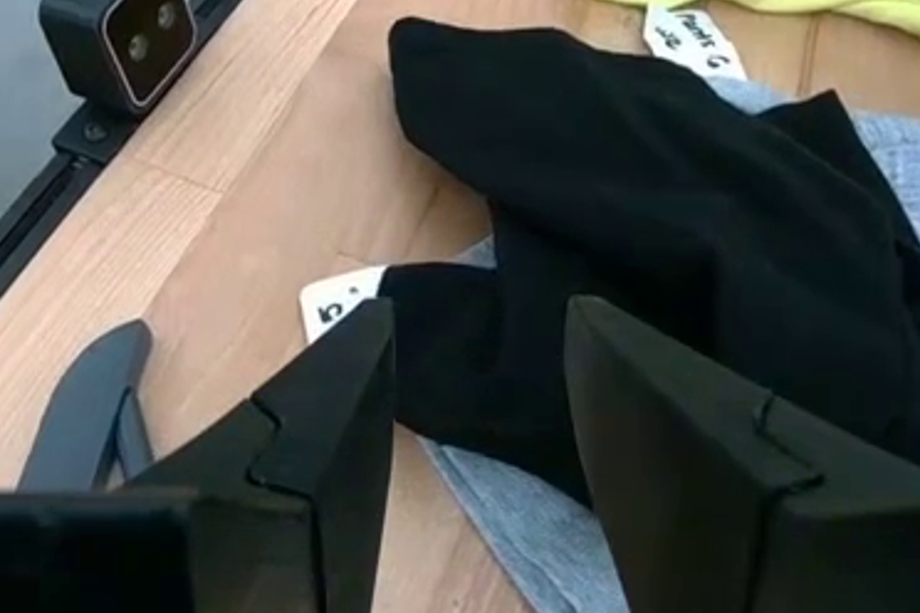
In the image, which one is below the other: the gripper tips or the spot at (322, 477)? In the image, the spot at (322, 477) is below the gripper tips.
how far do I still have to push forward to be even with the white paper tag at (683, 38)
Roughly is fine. About 24 cm along the axis.
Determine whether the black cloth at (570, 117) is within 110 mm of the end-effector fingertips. no
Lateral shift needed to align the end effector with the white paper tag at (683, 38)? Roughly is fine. 11 cm right.
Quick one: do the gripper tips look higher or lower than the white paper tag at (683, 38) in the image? In the image, the gripper tips appear lower than the white paper tag at (683, 38).
